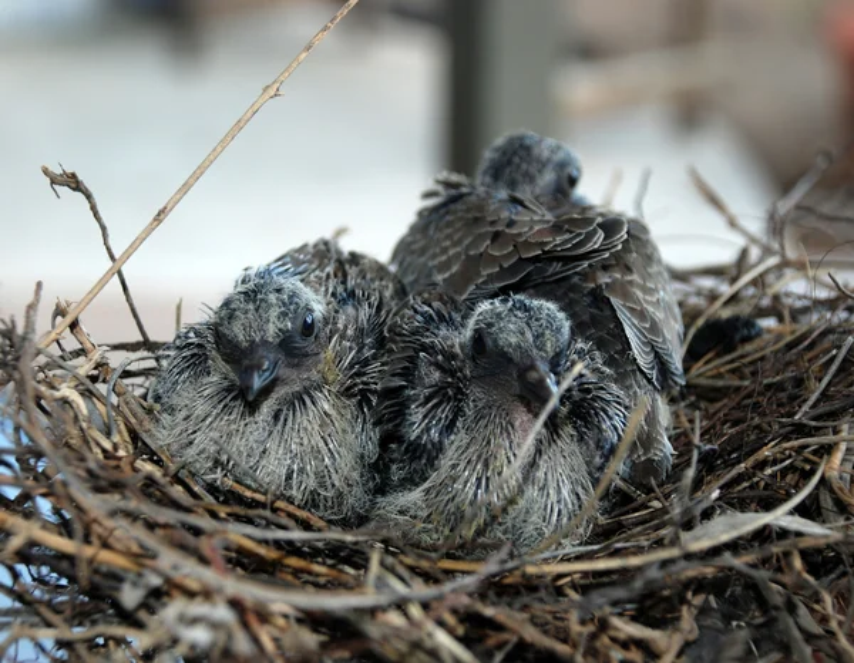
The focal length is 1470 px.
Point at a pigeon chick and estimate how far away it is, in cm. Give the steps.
Position in the image: (557, 269)
Edge pixels: (443, 175), (676, 386)
Apparent size = sqrt((676 - 443)**2 + (386 - 175)**2) = 314 px
Actual size ~ 10.5 cm
Depth = focal length * actual size / apparent size = 1470 * 10.5 / 314 = 49.2 cm
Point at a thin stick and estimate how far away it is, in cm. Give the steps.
Position in the image: (93, 204)
Edge pixels: (63, 168), (153, 350)
Apparent size = sqrt((153 - 63)**2 + (350 - 168)**2) = 203 px
Actual size ~ 6.2 cm
Depth = focal length * actual size / apparent size = 1470 * 6.2 / 203 = 44.9 cm
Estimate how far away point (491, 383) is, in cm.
43.7
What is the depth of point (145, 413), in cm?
45.7
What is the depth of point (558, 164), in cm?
61.9
